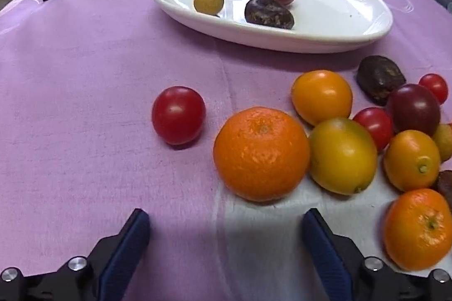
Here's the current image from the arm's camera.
Work out whether the white oval dish near (333, 37) or the big orange near (261, 154) is the more distant one. Answer: white oval dish
To grasp the lone red tomato near (178, 115), what opening width is needed? (Unit: m) No need to be exact. Leave out the unit. Answer: 0.03
Please compute the straight-line distance between the white oval dish near (333, 37) and the lone red tomato near (178, 115). (Unit: m) No need to be exact. Leave out the unit. Answer: 0.11
